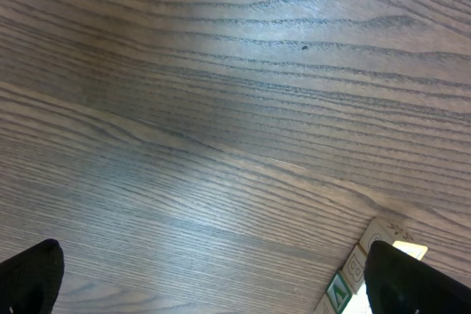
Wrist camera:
How big is the sideways gap from the hand to the block located at (385,230), and which way? Answer in m.
Right 0.141 meters.
How much farther forward along the approach axis is the block located at (385,230) than the fingertips? Answer in m.
0.109 meters.
